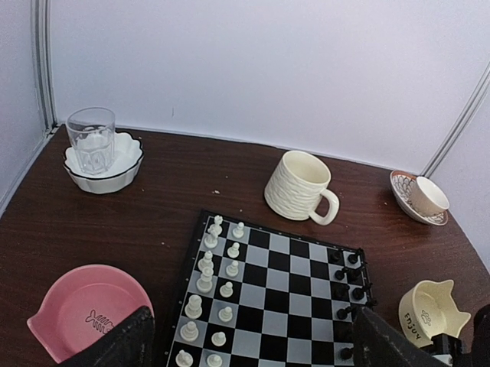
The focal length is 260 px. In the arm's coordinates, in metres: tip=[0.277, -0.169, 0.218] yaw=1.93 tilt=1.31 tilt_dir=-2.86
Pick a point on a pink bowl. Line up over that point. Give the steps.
Pink bowl: at (93, 297)
Going straight down, the gripper lands: below the picture
Gap right in the picture ≈ -0.136 m
Gap up in the picture ≈ 0.067 m
Picture right, in the arm's axes = (cos(yaw), sin(yaw)) = (cos(1.93), sin(1.93)) = (-0.352, 0.936)
Picture up, in the arm's axes = (-sin(yaw), cos(yaw)) = (-0.936, -0.352)
Move = gap right × picture right + gap up × picture up = -0.136 × (-0.352, 0.936) + 0.067 × (-0.936, -0.352) = (-0.015, -0.151) m
Target = tip + move = (0.277, -0.169) + (-0.015, -0.151) = (0.262, -0.320) m
Distance to move = √((-0.015)² + (-0.151)²) = 0.152 m
Lined up already (within 0.02 m)? 0.152 ≥ 0.02, so no
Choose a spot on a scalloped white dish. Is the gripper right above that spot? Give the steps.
Scalloped white dish: at (132, 148)
Going straight down, the gripper lands: below the picture
Gap right in the picture ≈ -0.178 m
Gap up in the picture ≈ 0.332 m
Picture right, in the arm's axes = (cos(yaw), sin(yaw)) = (cos(1.93), sin(1.93)) = (-0.352, 0.936)
Picture up, in the arm's axes = (-sin(yaw), cos(yaw)) = (-0.936, -0.352)
Move = gap right × picture right + gap up × picture up = -0.178 × (-0.352, 0.936) + 0.332 × (-0.936, -0.352) = (-0.248, -0.283) m
Target = tip + move = (0.277, -0.169) + (-0.248, -0.283) = (0.029, -0.452) m
Distance to move = √((-0.248)² + (-0.283)²) = 0.376 m
Lined up (within 0.02 m)? 0.376 ≥ 0.02, so no
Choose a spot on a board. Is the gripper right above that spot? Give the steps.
Board: at (285, 302)
Going straight down, the gripper lands: below the picture
Gap right in the picture ≈ 0.097 m
Gap up in the picture ≈ 0.107 m
Picture right, in the arm's axes = (cos(yaw), sin(yaw)) = (cos(1.93), sin(1.93)) = (-0.352, 0.936)
Picture up, in the arm's axes = (-sin(yaw), cos(yaw)) = (-0.936, -0.352)
Move = gap right × picture right + gap up × picture up = 0.097 × (-0.352, 0.936) + 0.107 × (-0.936, -0.352) = (-0.134, 0.053) m
Target = tip + move = (0.277, -0.169) + (-0.134, 0.053) = (0.143, -0.116) m
Distance to move = √((-0.134)² + 0.053²) = 0.144 m
Lined up (within 0.02 m)? 0.144 ≥ 0.02, so no
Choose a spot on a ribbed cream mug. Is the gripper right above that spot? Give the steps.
Ribbed cream mug: at (296, 186)
Going straight down, the gripper lands: below the picture
Gap right in the picture ≈ 0.107 m
Gap up in the picture ≈ 0.276 m
Picture right, in the arm's axes = (cos(yaw), sin(yaw)) = (cos(1.93), sin(1.93)) = (-0.352, 0.936)
Picture up, in the arm's axes = (-sin(yaw), cos(yaw)) = (-0.936, -0.352)
Move = gap right × picture right + gap up × picture up = 0.107 × (-0.352, 0.936) + 0.276 × (-0.936, -0.352) = (-0.296, 0.003) m
Target = tip + move = (0.277, -0.169) + (-0.296, 0.003) = (-0.019, -0.166) m
Distance to move = √((-0.296)² + 0.003²) = 0.296 m
Lined up (within 0.02 m)? 0.296 ≥ 0.02, so no
